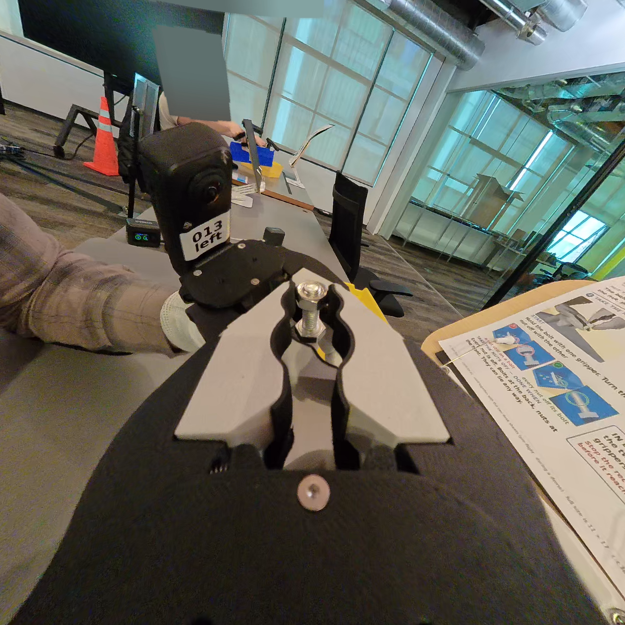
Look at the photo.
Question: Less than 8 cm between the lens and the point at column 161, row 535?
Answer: Yes.

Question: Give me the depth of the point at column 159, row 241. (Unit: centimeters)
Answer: ~72.0 cm.

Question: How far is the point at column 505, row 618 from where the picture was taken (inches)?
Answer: ~1.4 in.

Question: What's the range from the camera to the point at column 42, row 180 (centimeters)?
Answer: ~228.5 cm.

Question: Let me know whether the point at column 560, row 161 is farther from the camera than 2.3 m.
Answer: Yes.

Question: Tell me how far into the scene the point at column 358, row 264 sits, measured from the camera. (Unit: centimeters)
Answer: ~129.8 cm.

